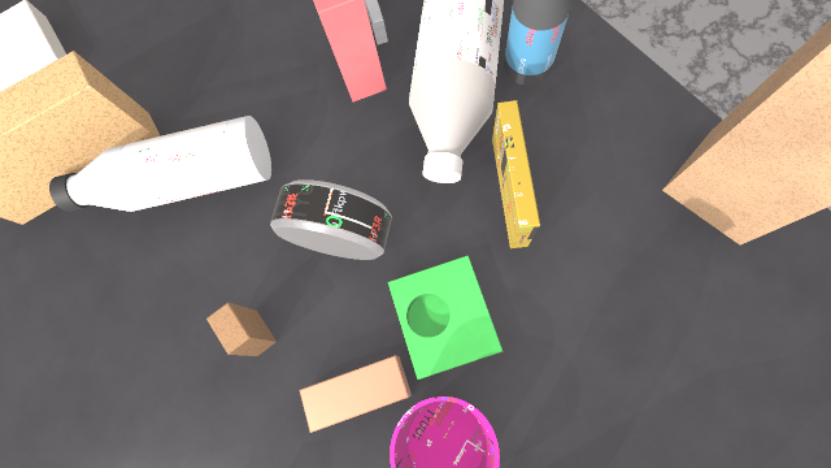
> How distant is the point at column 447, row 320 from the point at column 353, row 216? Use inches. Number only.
4.5
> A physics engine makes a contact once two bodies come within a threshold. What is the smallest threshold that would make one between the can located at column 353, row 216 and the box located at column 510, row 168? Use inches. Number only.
3.5
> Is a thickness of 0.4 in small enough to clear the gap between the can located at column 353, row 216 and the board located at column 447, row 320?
yes
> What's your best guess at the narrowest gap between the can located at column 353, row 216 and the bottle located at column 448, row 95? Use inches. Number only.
1.6
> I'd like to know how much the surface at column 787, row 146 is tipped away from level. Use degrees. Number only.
90
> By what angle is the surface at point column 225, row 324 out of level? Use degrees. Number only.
0
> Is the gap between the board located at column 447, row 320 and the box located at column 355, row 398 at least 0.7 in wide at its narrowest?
no
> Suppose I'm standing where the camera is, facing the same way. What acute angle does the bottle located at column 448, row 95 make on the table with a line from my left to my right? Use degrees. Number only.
82
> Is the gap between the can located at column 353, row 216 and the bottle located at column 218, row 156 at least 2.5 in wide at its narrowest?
no
